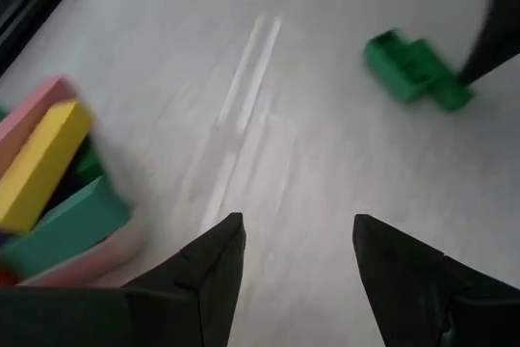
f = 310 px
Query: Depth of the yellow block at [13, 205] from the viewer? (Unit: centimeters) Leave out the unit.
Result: 15
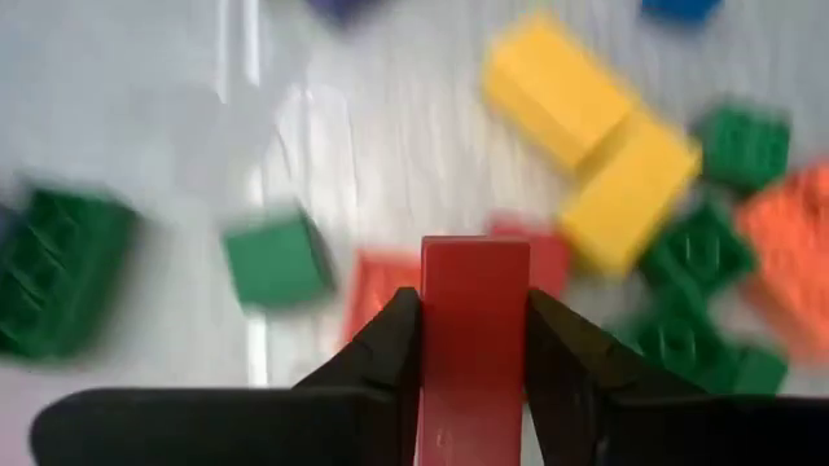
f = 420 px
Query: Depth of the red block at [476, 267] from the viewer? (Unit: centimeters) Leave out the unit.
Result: 9
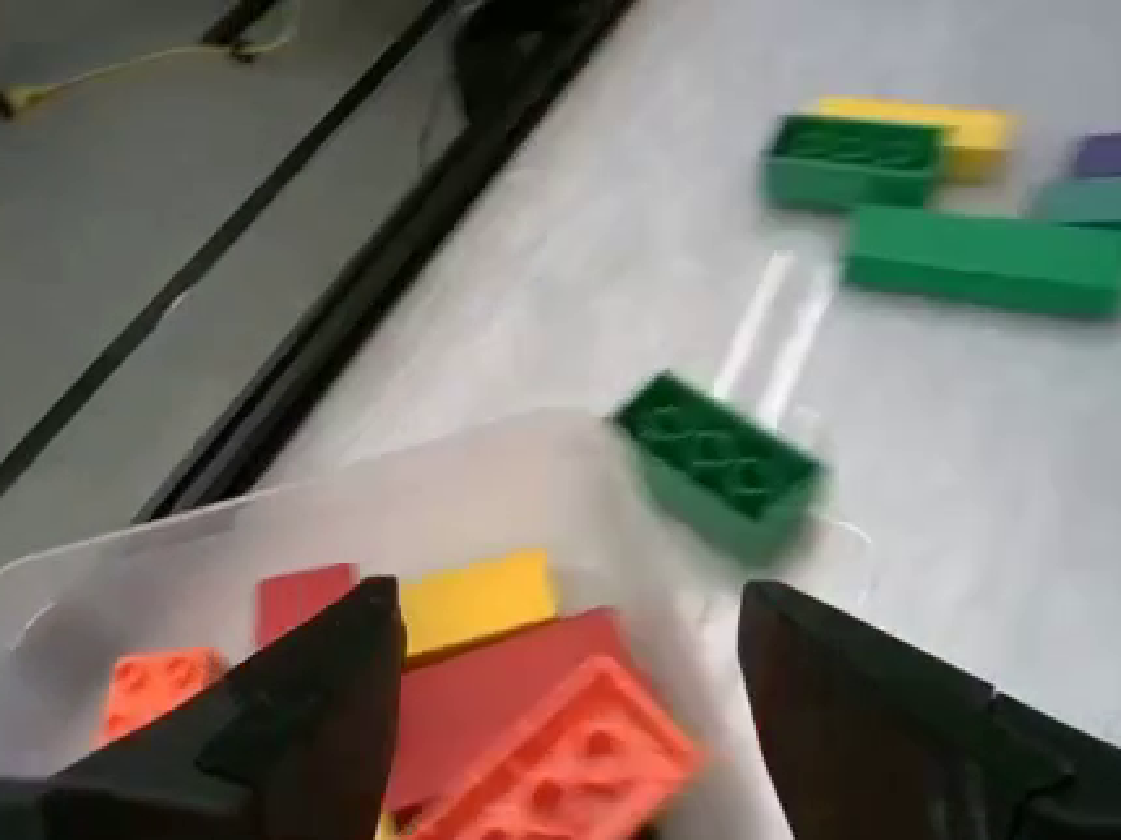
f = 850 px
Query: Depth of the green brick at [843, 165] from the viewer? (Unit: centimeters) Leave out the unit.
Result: 33
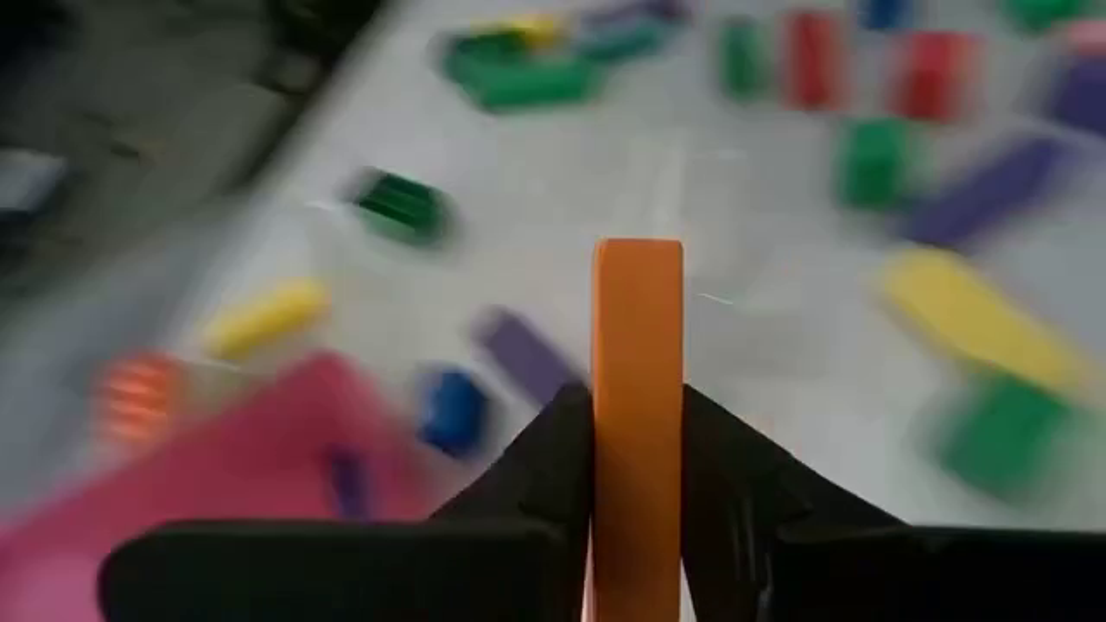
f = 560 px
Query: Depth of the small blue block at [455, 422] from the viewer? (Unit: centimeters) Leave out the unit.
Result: 24
